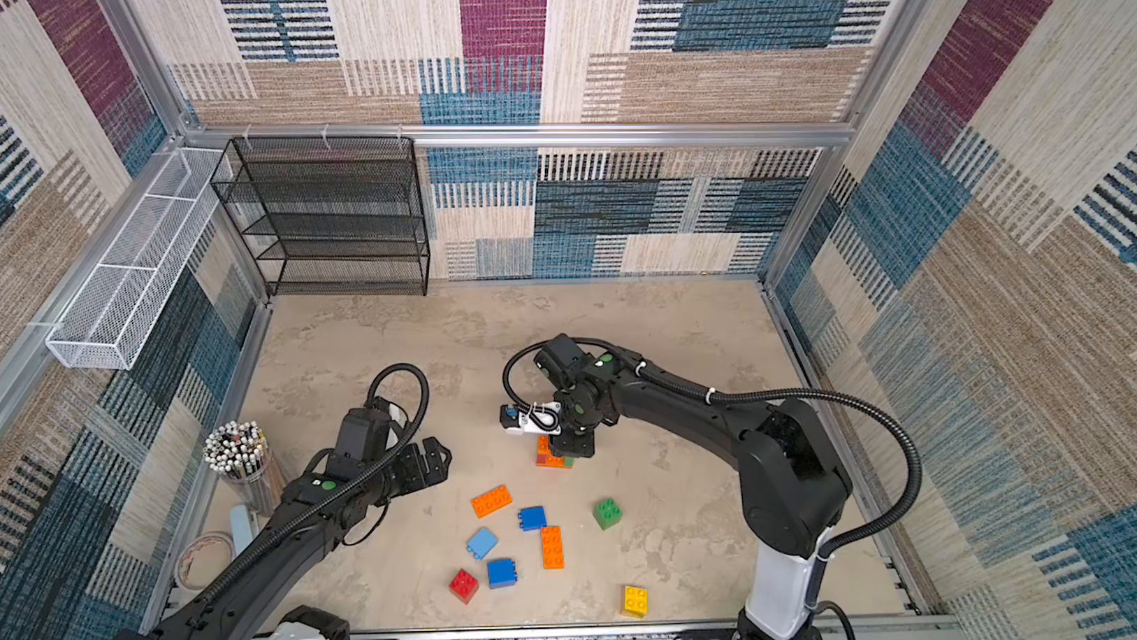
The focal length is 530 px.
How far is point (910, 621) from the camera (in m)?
0.82
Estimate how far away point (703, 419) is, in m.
0.55
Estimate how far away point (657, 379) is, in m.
0.62
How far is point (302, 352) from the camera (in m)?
1.12
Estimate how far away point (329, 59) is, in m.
0.87
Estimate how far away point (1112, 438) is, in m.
0.57
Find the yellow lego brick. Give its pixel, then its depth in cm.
(636, 603), 77.1 cm
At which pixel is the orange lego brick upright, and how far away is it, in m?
(552, 552), 0.850 m
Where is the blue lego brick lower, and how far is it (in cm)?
(502, 572), 81.8 cm
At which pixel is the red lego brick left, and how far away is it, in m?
(463, 586), 0.785 m
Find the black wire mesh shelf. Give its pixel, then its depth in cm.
(318, 215), 111.9 cm
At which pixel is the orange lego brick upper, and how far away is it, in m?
(498, 499), 0.900 m
